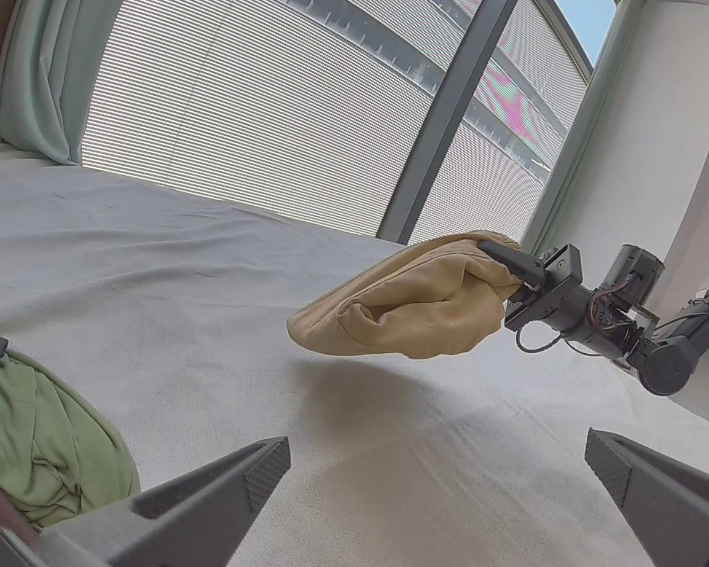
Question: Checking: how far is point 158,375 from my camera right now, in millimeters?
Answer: Around 296 millimeters

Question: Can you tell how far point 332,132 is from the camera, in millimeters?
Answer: Around 1231 millimeters

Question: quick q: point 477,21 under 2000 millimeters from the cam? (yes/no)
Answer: Yes

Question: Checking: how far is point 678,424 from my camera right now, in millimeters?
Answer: Around 527 millimeters

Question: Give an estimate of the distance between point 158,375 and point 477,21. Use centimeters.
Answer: Around 179 centimeters

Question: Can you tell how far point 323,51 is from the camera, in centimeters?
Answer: Around 105 centimeters

